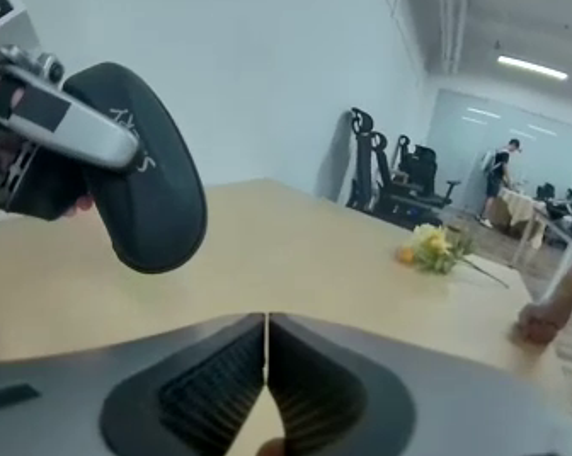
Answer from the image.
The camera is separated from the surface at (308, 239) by 63 centimetres.
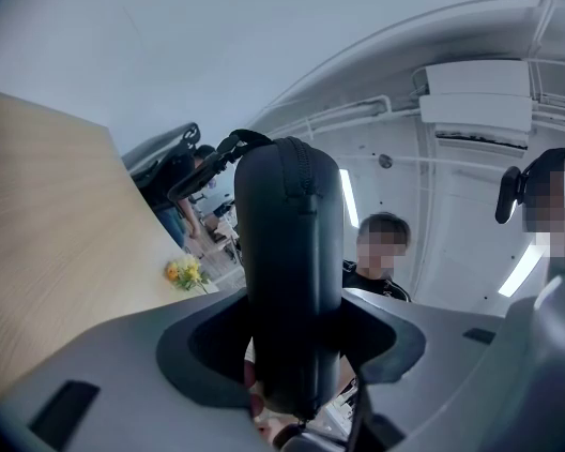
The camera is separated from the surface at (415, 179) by 189 centimetres.
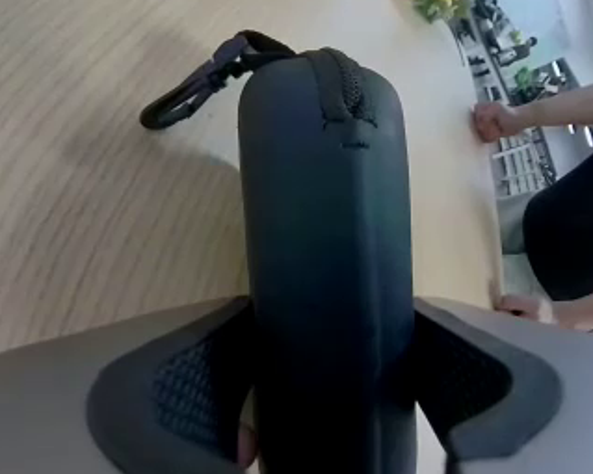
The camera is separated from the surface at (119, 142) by 9 centimetres.
